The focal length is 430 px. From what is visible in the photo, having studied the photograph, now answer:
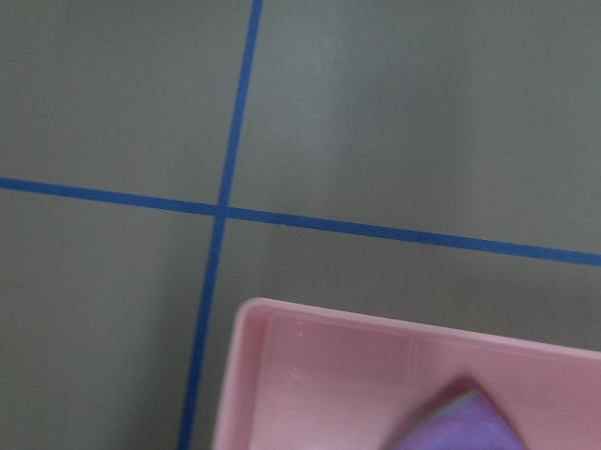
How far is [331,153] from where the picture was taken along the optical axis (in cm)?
39.7

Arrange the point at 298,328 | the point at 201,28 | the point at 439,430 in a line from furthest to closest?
the point at 201,28 > the point at 298,328 > the point at 439,430

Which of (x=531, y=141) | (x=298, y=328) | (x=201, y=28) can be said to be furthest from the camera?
(x=201, y=28)

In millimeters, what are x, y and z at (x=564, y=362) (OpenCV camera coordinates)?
(215, 114, 354)

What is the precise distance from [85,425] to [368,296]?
260mm

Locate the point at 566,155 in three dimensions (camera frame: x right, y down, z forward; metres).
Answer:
(0.238, -0.062, 0.390)

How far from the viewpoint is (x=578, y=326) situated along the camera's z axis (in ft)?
1.191

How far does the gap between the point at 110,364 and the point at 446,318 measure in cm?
28.8

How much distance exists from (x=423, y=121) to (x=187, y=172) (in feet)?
0.730

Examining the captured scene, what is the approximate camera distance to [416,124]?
15.73 inches

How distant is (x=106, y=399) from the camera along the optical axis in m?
0.365

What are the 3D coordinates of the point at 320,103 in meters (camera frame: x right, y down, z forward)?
(0.018, -0.112, 0.406)

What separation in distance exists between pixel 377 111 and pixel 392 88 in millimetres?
27

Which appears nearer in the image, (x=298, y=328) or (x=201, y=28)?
(x=298, y=328)

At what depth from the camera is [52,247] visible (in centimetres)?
38.9

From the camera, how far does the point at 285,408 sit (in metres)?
0.355

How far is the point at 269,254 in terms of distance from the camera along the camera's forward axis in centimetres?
38.2

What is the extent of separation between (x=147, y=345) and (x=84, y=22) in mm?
320

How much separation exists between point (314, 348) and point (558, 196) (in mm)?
253

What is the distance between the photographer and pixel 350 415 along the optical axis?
0.353 meters

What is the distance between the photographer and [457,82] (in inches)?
15.98

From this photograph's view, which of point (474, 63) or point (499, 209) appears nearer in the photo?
point (499, 209)
